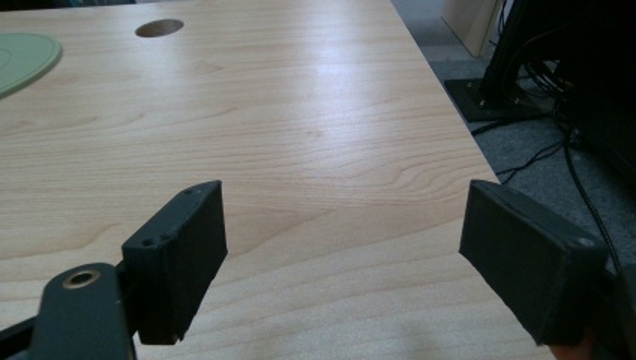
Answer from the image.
**Question:** Please tell me the depth of the point at x=585, y=96 as seen from the camera.
A) 106.0cm
B) 179.7cm
**Answer:** A

**Question:** Identify whichever of the point at x=168, y=264 and the point at x=404, y=167 lies farther from the camera.
A) the point at x=168, y=264
B) the point at x=404, y=167
**Answer:** B

**Question:** depth check: the point at x=113, y=197 beyond the point at x=207, y=111?
A) Yes
B) No
**Answer:** B

